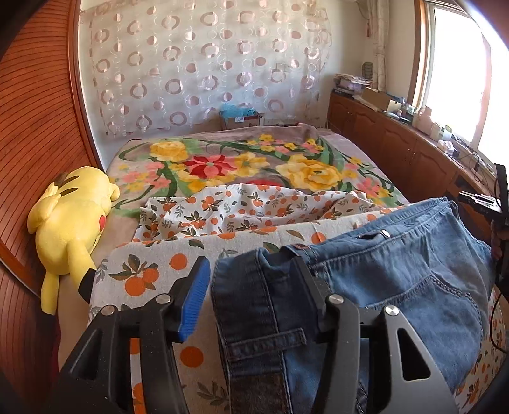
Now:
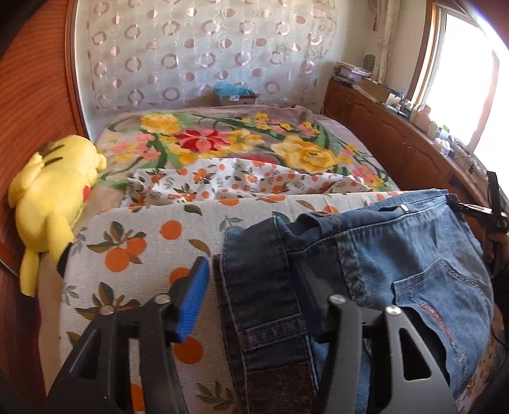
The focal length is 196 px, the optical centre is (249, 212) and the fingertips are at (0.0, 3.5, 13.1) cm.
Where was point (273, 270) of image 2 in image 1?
[253, 296]
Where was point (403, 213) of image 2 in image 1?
[384, 239]
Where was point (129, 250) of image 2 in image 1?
[145, 278]
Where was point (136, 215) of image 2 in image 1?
[149, 249]
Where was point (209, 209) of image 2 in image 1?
[210, 243]
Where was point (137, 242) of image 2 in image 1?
[151, 272]
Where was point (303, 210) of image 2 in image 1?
[291, 239]
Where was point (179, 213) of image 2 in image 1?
[185, 247]
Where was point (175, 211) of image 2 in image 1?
[182, 246]
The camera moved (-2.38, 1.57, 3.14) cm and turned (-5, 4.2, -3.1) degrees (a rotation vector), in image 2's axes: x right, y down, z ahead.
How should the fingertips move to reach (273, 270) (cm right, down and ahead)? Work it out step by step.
In image 1: (253, 296)
Lens distortion: small
Without the rotation = (253, 296) rotated by (5, -4.2, 3.1) degrees = (235, 276)
Parallax in x = 235 − 273 = -38 px
Pixels from centre = 235 − 249 = -14 px
Depth = (focal length × move right − pixels from centre × move ahead) / parallax = (196 × (-2.38) − (-14) × 3.14) / (-38) = (-466.48 − (-43.96)) / (-38) = -422.52 / (-38) = 11.1 cm
Right of the camera = (x − centre x) × depth / focal length = (273 − 249) × 11.1 / 196 = 1.4 cm
Down from the camera = (y − centre y) × depth / focal length = (270 − 212) × 11.1 / 196 = 3.3 cm
From the fingertips = (right, down, depth) − fingertips = (1.4, 3.3, 11.1) − (0.0, 3.5, 13.1) = (1.4, -0.2, -2.0) cm
Would the fingertips close on that exact spot? yes
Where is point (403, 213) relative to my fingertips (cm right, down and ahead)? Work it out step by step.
In image 1: (384, 239)
Lens distortion: too large to triangulate
Depth ≈ 13.7 cm
Right of the camera ≈ 13.9 cm
Down from the camera ≈ 0.1 cm
From the fingertips = (right, down, depth) − fingertips = (13.9, 0.1, 13.7) − (0.0, 3.5, 13.1) = (13.9, -3.4, 0.6) cm
Would the fingertips close on that exact spot? no
